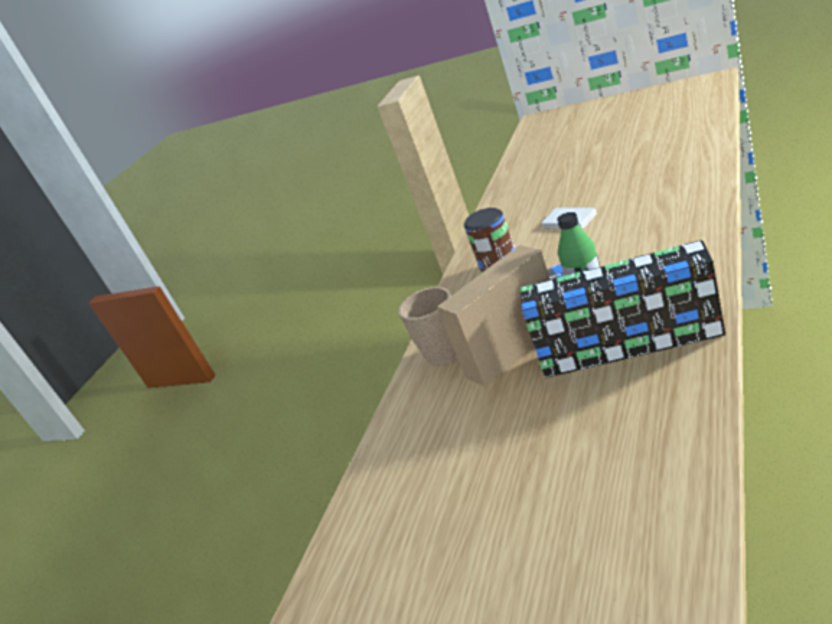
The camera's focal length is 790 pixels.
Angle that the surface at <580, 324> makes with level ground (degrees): 90
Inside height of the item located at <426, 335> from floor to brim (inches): 4
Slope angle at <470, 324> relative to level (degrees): 90
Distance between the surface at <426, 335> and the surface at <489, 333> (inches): 4
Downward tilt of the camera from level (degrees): 29
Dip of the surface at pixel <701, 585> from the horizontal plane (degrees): 0
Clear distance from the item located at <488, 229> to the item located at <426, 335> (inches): 7
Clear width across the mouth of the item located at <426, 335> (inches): 3
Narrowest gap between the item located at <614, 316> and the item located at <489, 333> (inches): 1
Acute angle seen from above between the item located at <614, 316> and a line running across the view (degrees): 4
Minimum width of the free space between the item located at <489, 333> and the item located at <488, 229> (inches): 7
